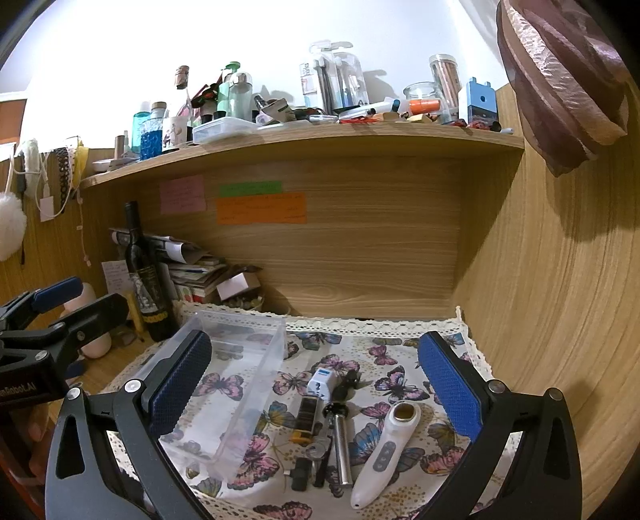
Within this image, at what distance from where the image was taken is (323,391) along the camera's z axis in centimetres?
30.8

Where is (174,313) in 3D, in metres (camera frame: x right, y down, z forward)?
(-0.303, 0.106, 0.470)

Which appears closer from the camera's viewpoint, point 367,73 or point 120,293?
point 367,73

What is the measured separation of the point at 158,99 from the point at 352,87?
0.528 metres

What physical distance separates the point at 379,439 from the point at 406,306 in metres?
0.334

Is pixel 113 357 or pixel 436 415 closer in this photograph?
pixel 436 415

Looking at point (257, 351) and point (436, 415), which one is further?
point (257, 351)

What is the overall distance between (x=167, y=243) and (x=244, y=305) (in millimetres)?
204

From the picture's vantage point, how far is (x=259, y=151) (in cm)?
31.2

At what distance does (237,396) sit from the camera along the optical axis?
314 millimetres

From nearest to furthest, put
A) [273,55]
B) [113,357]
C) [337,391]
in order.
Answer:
[337,391], [113,357], [273,55]

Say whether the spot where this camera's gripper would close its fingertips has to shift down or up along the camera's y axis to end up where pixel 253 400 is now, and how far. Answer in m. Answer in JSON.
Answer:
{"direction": "down", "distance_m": 0.126}

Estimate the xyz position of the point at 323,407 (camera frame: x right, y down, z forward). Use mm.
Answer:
(14, 193, 296)

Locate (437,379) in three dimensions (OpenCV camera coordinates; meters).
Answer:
(0.050, 0.046, 0.083)

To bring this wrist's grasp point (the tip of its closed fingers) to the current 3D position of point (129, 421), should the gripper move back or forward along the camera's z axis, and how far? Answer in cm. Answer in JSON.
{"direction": "back", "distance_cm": 8.6}

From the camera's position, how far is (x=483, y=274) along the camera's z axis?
336 mm

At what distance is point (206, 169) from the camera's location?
18.08 inches

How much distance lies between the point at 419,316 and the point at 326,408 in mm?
328

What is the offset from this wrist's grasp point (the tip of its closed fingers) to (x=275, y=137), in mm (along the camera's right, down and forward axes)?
(-44, -180, 121)

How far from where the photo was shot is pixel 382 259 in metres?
0.496

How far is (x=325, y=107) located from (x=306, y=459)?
0.533 metres

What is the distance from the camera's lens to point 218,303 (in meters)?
0.496

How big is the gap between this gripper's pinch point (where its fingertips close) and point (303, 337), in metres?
0.332

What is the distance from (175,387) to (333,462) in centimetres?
24.1

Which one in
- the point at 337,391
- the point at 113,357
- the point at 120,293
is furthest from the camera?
the point at 120,293

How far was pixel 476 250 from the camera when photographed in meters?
0.365

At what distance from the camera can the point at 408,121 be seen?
0.225 m
